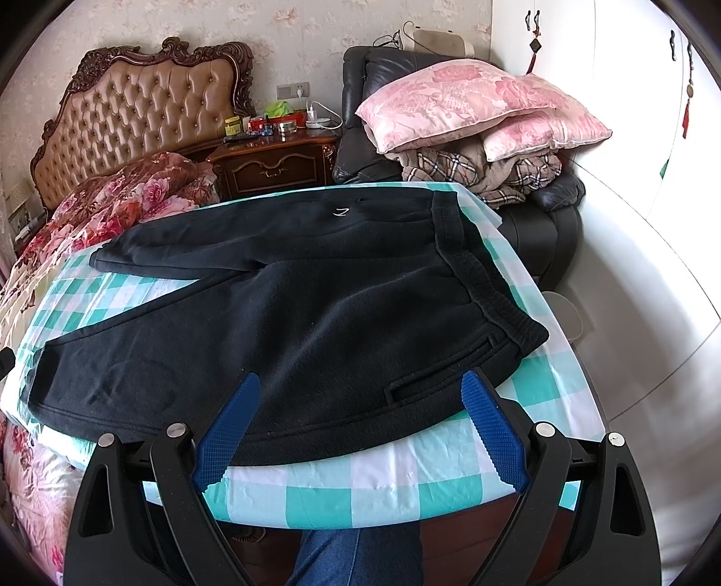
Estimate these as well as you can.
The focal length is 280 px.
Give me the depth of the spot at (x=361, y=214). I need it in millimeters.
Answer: approximately 415 mm
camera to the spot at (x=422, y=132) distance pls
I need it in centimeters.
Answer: approximately 63.7 cm
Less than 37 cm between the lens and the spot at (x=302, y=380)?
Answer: yes
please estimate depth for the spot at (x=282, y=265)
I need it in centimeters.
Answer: approximately 33.6 cm
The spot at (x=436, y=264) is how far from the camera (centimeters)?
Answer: approximately 32.6 cm
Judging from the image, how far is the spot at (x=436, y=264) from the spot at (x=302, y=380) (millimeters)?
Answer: approximately 201 mm
